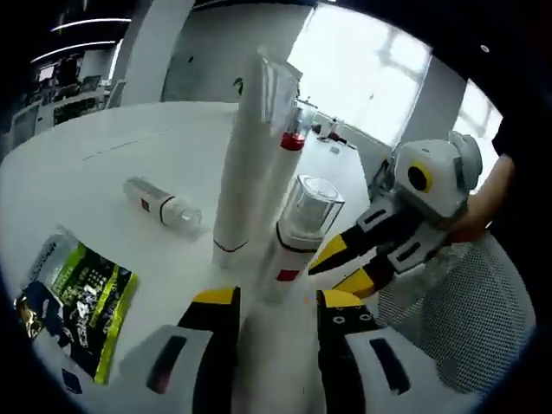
How far apart, point to point, are the spot at pixel (x=331, y=108) and the spot at pixel (x=353, y=216)? Answer in centimetres. A rough figure will do. Digits only. 220
What is the depth value of the spot at pixel (x=226, y=144)? Answer in centimetres. A rough figure will do. Digits only. 47
Is the spot at pixel (x=384, y=188) nearer to the camera than the spot at pixel (x=288, y=348), or the other way round? spot at pixel (x=288, y=348)
Judging from the image, how far is the spot at pixel (x=226, y=144) from the spot at pixel (x=300, y=225)? Answer in centimetres. A rough figure will do. Digits only. 43
Length of the straight line joining the spot at pixel (x=384, y=188) and the spot at pixel (x=166, y=286)? Answer in centimetres. A rough figure will do. Digits only. 236
Could you estimate how far the spot at pixel (x=353, y=216) is from the camera? Answer in centimetres. A rough figure will do. Digits only. 36
